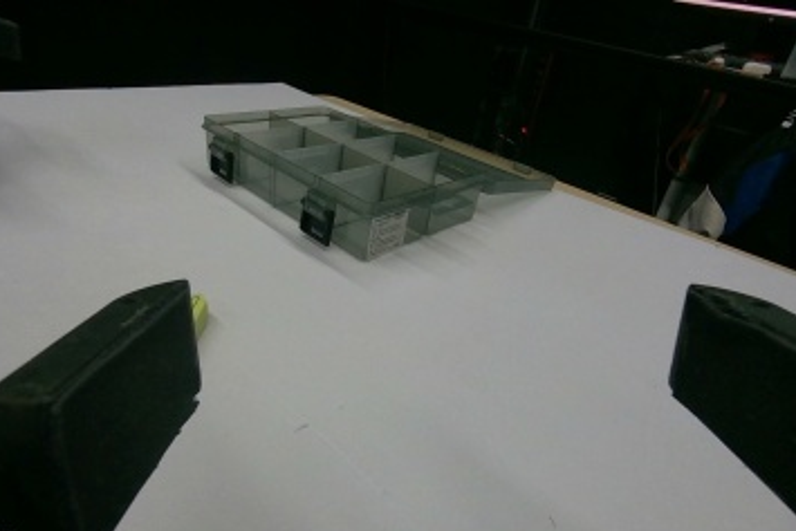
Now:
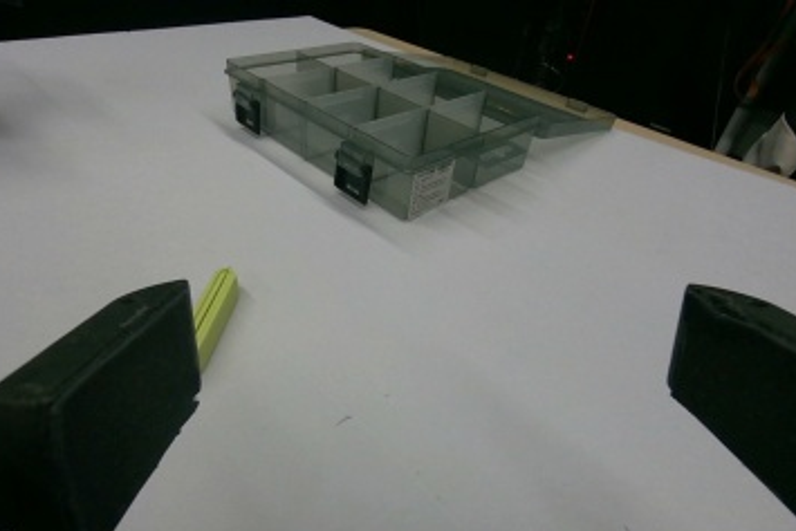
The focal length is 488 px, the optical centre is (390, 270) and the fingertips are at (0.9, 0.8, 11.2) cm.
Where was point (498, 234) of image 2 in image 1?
[449, 275]
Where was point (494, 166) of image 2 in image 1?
[443, 215]
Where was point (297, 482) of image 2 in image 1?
[256, 481]
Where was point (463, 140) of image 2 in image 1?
[416, 191]
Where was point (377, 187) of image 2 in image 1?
[339, 231]
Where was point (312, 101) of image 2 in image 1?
[282, 154]
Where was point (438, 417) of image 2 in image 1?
[388, 428]
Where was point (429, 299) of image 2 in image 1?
[383, 327]
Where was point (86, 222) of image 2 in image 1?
[64, 256]
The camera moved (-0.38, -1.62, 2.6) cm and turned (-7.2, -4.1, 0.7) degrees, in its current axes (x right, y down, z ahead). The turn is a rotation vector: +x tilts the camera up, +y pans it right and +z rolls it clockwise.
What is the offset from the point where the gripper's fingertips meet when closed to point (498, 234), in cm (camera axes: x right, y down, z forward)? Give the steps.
Same point in image 1: (449, 275)
Lens distortion: small
Corrected for the turn = (449, 275) rotated by (7.2, 4.1, -0.7) degrees = (485, 212)
Disparity in y = 212 - 234 = -22 px
Pixels from centre = 212 - 270 = -58 px
Depth = (focal length · move down - pixels from centre · move ahead) / disparity = (488 · (-1.62) - (-58) · 2.6) / (-22) = (-790.56 - (-150.8)) / (-22) = -639.76 / (-22) = 29.1 cm
Right of the camera = (x - centre x) · depth / focal length = (498 - 390) · 29.1 / 488 = 6.4 cm
Down from the camera = (y - centre y) · depth / focal length = (234 - 270) · 29.1 / 488 = -2.1 cm
From the fingertips = (right, down, depth) - fingertips = (6.4, -2.1, 29.1) - (0.9, 0.8, 11.2) = (5.5, -2.9, 17.9) cm
Between the fingers? no
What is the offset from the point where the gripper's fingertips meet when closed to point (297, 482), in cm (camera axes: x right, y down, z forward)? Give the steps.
Same point in image 1: (256, 481)
Lens distortion: small
Corrected for the turn = (256, 481) rotated by (7.2, 4.1, -0.7) degrees = (300, 410)
Disparity in y = 410 - 482 = -72 px
Pixels from centre = 410 - 270 = 140 px
Depth = (focal length · move down - pixels from centre · move ahead) / disparity = (488 · (-1.62) - 140 · 2.6) / (-72) = (-790.56 - 364) / (-72) = -1154.56 / (-72) = 16.0 cm
Right of the camera = (x - centre x) · depth / focal length = (297 - 390) · 16.0 / 488 = -3.0 cm
Down from the camera = (y - centre y) · depth / focal length = (482 - 270) · 16.0 / 488 = 7.0 cm
From the fingertips = (right, down, depth) - fingertips = (-3.0, 7.0, 16.0) - (0.9, 0.8, 11.2) = (-3.9, 6.2, 4.8) cm
Between the fingers? no
